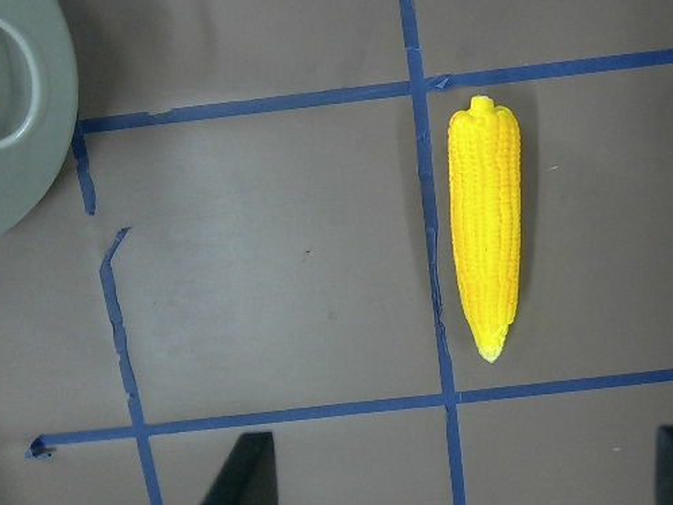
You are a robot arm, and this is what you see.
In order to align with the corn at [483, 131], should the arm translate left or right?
Easy: right.
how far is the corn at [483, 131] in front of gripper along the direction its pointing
249 millimetres or so.
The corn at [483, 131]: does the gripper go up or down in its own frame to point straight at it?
Move the gripper up.
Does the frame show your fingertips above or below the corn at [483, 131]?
In the frame, the fingertips are below the corn at [483, 131].
